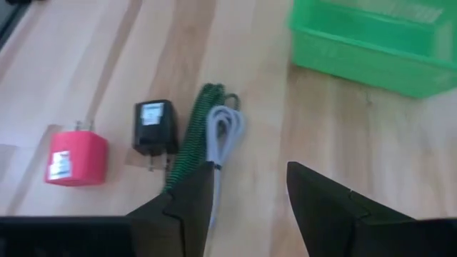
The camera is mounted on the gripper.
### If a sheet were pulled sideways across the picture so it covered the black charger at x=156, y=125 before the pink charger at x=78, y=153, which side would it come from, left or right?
Right.

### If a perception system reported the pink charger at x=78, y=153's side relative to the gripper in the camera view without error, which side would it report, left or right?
Left.

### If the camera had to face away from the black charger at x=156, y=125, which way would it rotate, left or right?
Right.

